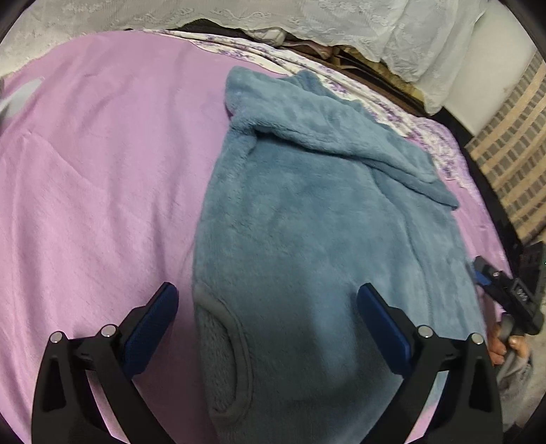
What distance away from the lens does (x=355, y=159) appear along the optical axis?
0.214 metres

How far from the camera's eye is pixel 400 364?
0.057m

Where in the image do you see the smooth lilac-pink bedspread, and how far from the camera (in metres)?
(94, 177), 0.110 metres

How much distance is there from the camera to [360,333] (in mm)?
106

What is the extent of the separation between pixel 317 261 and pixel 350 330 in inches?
1.78

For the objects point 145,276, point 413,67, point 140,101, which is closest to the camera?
point 145,276

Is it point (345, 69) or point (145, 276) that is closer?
point (145, 276)

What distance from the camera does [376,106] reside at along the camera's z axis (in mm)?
413

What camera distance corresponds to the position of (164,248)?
10.8cm

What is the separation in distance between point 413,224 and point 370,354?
0.146 meters

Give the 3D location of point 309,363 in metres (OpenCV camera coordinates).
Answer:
(0.018, 0.069, 0.088)

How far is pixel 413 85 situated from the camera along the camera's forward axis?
0.593 m

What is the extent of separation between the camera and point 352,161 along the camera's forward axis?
8.23 inches

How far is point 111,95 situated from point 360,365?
1.056 ft

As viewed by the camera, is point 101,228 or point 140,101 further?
point 140,101

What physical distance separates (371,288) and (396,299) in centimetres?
5.0

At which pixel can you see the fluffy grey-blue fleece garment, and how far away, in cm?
(305,220), 14.0 cm

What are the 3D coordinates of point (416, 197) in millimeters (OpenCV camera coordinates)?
(185, -32, 234)

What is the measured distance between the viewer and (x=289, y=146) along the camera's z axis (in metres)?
0.184
